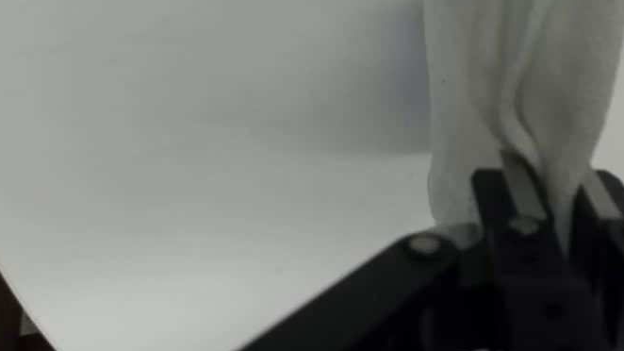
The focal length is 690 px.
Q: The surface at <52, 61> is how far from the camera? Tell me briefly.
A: Somewhere near 14 in.
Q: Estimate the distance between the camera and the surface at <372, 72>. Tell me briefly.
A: Roughly 16 in.
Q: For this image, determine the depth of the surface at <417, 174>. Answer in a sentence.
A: I'd estimate 17 in.
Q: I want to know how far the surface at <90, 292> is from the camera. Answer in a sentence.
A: The surface at <90, 292> sits about 16 in away.
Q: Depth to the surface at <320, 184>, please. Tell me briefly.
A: 17 in.
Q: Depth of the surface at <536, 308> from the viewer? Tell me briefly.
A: Looks like 4 in.
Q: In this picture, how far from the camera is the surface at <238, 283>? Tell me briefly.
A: 17 in or so.
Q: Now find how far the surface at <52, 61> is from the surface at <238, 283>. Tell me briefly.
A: Approximately 7 in.
